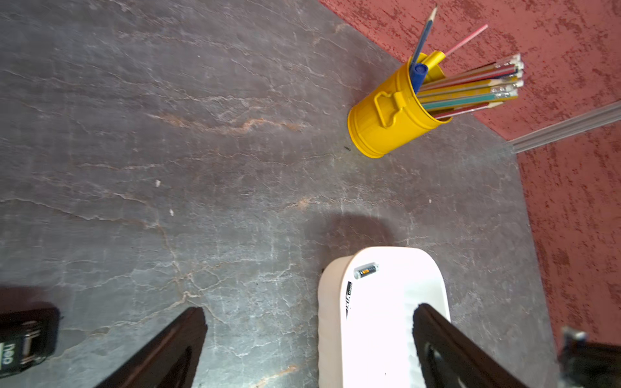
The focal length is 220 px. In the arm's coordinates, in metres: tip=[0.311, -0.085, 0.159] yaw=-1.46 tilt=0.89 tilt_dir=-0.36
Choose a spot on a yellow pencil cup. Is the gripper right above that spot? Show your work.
Yellow pencil cup: pixel (387, 123)
Spot straight below the gripper: (235, 287)
Error right in the image ≈ 0.160 m
Error up in the image ≈ 0.183 m
Image right, in the arm's axes = (cos(yaw), sin(yaw)) = (cos(-1.46), sin(-1.46)) = (0.111, -0.994)
Image up, in the arm's axes = (-sin(yaw), cos(yaw)) = (0.994, 0.111)
Move = error right × image right + error up × image up = 0.160 × (0.111, -0.994) + 0.183 × (0.994, 0.111) = (0.200, -0.139) m
New position = tip + move = (0.311, -0.085) + (0.200, -0.139) = (0.511, -0.224) m
Distance to move = √(0.200² + (-0.139)²) = 0.244 m
Lined up (within 0.02 m)? 0.244 ≥ 0.02, so no
